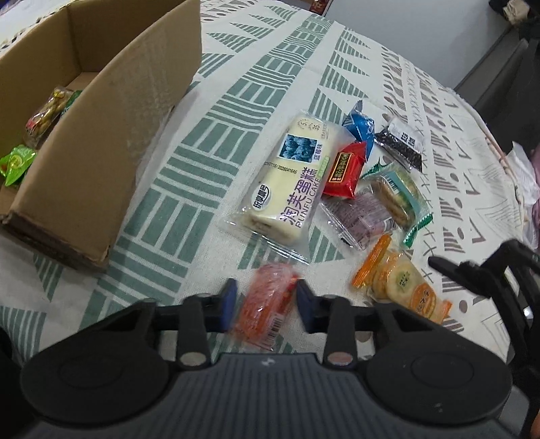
<question>distance from the cardboard box near (111, 142) to the orange-red snack packet near (266, 304)?</question>
<answer>12.1 cm.</answer>
<question>distance from the red packet near (344, 170) to the black-and-white sachet near (401, 144)?</question>
<answer>10.6 cm.</answer>
<question>distance from the cream cake pack near (290, 182) to the blue packet near (359, 124)?</question>
<answer>11.2 cm.</answer>
<question>What does the orange-red snack packet near (266, 304) measure across?</question>
<answer>2.8 cm.</answer>
<question>How much distance separates the camera from the black-and-white sachet near (401, 144)?</question>
<answer>23.8 cm.</answer>
